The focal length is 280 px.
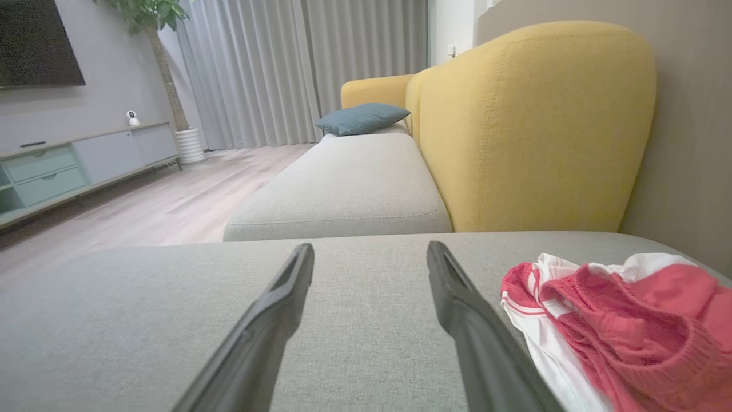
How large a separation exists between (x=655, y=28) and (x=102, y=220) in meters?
2.607

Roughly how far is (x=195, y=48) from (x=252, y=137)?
3.920ft

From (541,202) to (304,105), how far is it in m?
3.571

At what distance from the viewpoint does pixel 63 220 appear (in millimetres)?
1850

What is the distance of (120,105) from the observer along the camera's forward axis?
100.82 inches

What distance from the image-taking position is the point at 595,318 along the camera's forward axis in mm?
178

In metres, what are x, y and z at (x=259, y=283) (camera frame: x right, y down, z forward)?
(-0.136, 0.070, 0.358)

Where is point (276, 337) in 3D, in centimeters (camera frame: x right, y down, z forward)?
(-2.3, 2.8, 7.3)

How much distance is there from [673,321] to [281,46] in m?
4.014

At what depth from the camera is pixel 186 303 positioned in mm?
334

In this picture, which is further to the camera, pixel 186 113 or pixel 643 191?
pixel 186 113

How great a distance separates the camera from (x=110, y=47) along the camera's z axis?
2.444 meters

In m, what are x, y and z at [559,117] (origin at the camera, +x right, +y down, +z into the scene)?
(0.317, -0.184, 0.454)

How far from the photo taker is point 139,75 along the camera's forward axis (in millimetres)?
2758

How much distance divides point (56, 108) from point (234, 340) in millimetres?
3184

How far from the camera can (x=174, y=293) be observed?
1.174 ft

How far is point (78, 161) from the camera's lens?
74.75 inches

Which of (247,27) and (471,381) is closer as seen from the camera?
(471,381)

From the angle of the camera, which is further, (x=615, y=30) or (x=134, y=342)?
(x=615, y=30)

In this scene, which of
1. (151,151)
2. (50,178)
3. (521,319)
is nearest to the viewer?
(521,319)

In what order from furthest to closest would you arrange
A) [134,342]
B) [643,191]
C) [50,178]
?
1. [50,178]
2. [643,191]
3. [134,342]

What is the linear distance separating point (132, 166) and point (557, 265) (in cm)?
305.4

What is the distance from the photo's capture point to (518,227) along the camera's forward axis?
54.7cm
